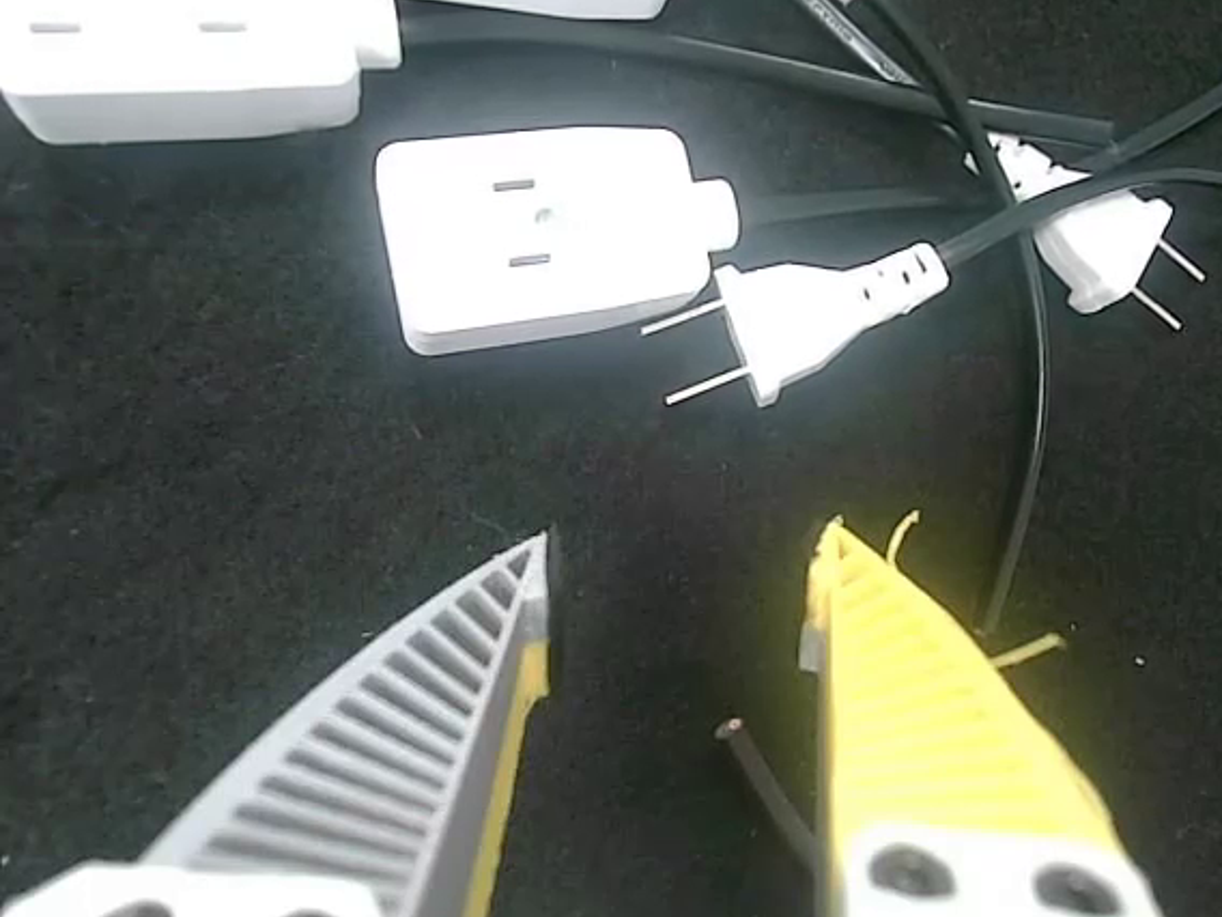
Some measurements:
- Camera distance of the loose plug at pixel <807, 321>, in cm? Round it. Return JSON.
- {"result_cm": 16}
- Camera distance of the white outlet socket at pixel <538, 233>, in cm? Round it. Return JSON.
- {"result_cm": 15}
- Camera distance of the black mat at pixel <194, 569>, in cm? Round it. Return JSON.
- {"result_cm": 15}
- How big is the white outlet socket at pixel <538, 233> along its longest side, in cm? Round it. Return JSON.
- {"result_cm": 6}
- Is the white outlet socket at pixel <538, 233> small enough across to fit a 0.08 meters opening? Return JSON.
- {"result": true}
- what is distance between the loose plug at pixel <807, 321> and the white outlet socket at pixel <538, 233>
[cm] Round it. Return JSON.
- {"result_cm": 5}
